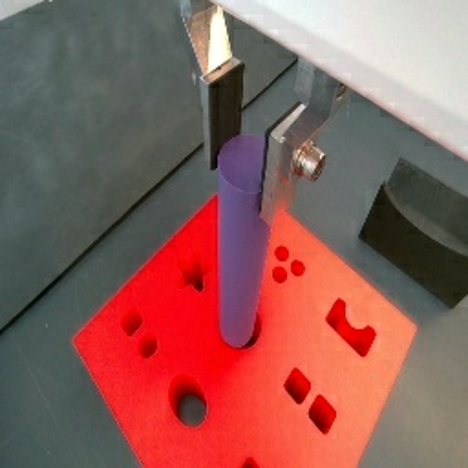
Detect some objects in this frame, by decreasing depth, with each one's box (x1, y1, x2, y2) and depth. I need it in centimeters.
1. black curved block: [360, 159, 468, 307]; 39.1 cm
2. red board with holes: [75, 199, 415, 468]; 25.3 cm

